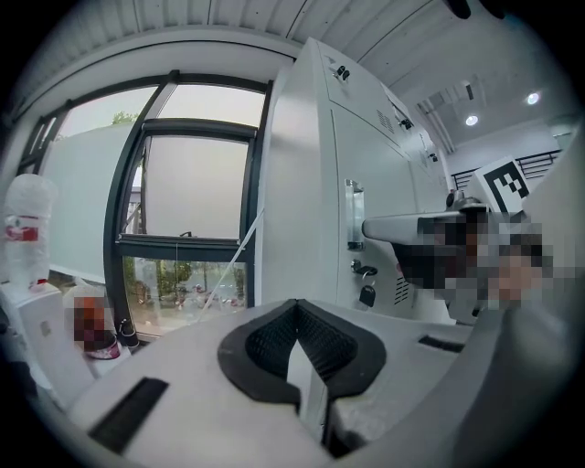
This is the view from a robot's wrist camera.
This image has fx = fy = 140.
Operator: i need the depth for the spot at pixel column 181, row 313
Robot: 28.4 in
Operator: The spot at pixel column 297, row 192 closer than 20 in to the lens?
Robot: yes
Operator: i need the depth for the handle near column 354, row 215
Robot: 7.7 in
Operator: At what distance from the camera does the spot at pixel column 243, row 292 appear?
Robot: 34.6 in
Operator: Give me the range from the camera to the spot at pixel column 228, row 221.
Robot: 34.1 in
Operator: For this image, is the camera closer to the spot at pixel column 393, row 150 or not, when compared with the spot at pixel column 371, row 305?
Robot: no
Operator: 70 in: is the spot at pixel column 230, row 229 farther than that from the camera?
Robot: no
